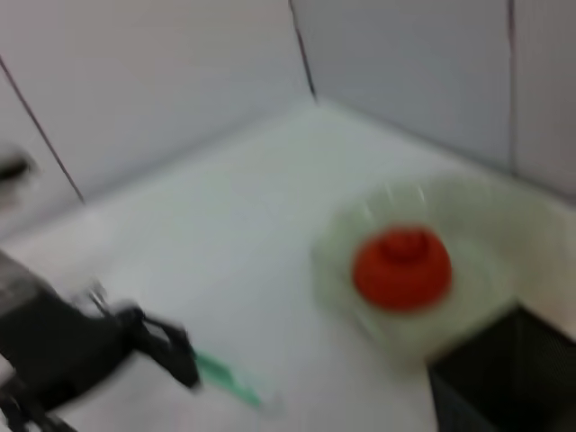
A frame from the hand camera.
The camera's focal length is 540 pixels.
1. Compute the depth of the pen holder located at (504, 388) in camera coordinates. (Unit: centimeters) Just the number.
37.7
2. how about the surface at (393, 211), is it farther than 90 centimetres from the camera
No.
3. In this picture, how far from the camera is the surface at (251, 100) in centimeters? Just the number.
88.2
4. Can you tell how far the plate located at (504, 271) is from the camera in centimeters? Just the number.
48.6
